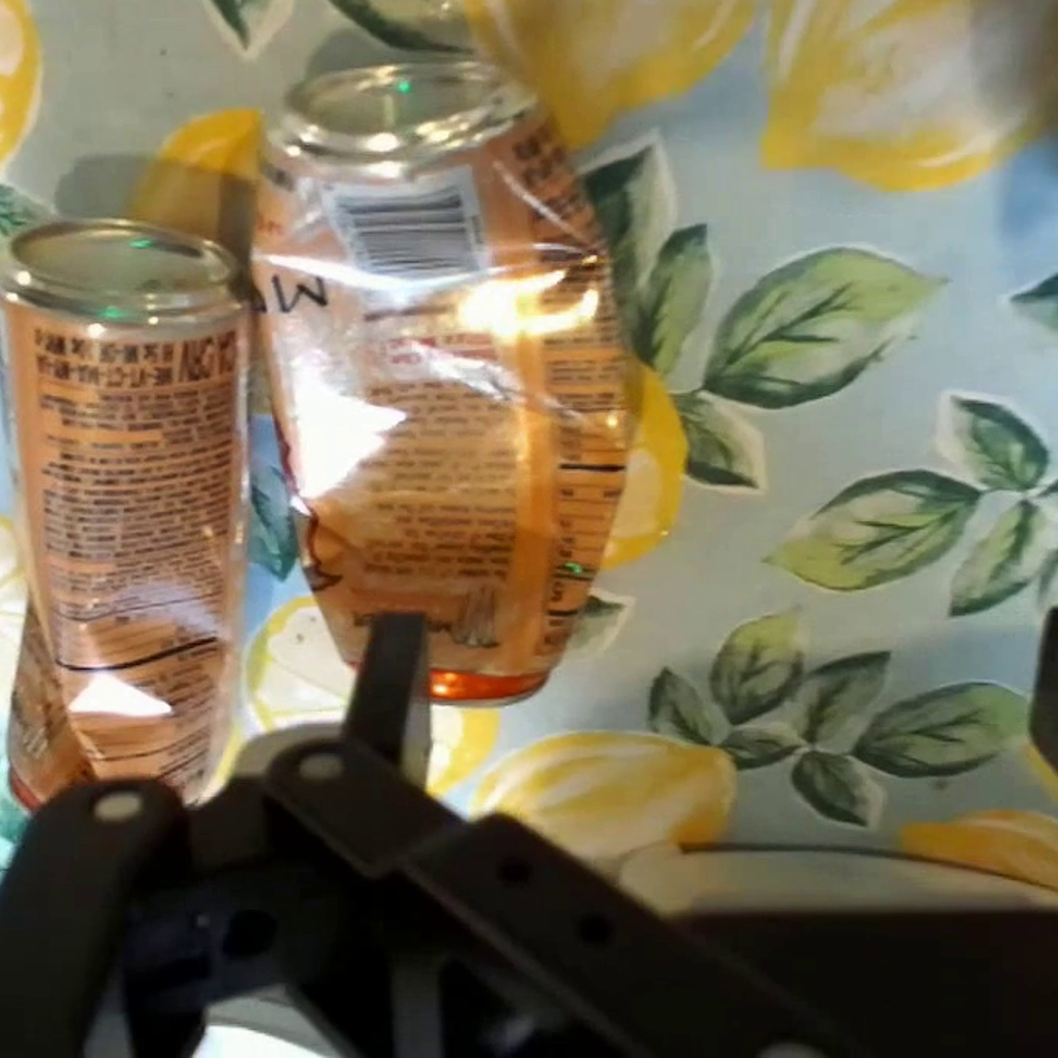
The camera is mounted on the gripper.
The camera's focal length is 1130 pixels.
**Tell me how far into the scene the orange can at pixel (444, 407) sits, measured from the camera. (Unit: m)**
0.253

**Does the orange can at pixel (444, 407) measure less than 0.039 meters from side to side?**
Nope.

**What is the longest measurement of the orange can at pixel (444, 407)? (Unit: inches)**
5.9

